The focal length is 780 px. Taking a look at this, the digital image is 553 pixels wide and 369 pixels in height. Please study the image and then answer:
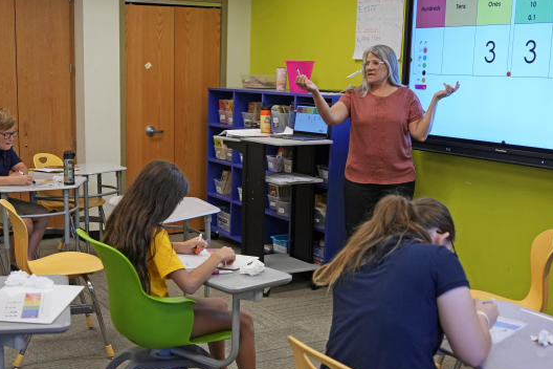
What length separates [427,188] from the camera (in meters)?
5.64

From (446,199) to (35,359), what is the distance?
2961 millimetres

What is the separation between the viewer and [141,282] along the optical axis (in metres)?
3.03

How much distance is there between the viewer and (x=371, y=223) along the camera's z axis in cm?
229

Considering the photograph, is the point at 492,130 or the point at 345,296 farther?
the point at 492,130

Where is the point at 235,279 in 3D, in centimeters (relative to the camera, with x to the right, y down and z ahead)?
(-17, 38, 309)

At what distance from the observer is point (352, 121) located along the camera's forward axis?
527 cm

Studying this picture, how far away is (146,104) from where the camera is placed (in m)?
7.31

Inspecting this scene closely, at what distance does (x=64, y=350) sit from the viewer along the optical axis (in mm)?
4295

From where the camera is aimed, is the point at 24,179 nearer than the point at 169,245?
No

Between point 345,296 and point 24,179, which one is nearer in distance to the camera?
point 345,296

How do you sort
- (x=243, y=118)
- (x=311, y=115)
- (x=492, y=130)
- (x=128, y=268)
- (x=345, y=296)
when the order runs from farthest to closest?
(x=243, y=118)
(x=311, y=115)
(x=492, y=130)
(x=128, y=268)
(x=345, y=296)

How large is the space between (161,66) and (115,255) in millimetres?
4652

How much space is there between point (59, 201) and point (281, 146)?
179 cm

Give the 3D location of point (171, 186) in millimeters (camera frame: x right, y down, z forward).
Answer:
(-415, 6, 3048)

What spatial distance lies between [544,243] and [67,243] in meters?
3.67

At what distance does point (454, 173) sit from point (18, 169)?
3.03 metres

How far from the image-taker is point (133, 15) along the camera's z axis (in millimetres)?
7143

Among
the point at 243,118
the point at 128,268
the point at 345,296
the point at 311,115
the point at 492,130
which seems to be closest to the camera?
the point at 345,296

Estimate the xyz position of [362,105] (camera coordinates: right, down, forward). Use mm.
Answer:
(559, -513, 5195)

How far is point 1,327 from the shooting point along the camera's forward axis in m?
2.34

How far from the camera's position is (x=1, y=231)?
5.20 meters

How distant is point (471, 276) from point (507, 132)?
3.42 feet
